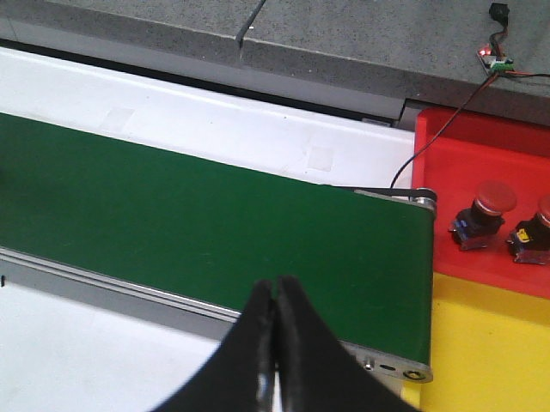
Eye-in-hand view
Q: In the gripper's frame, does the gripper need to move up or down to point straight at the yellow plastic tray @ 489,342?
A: Shift down.
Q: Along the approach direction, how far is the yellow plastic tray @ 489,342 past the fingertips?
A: About 8.5 inches, forward only.
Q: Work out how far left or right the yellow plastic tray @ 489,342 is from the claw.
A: About 7.7 inches right, I think.
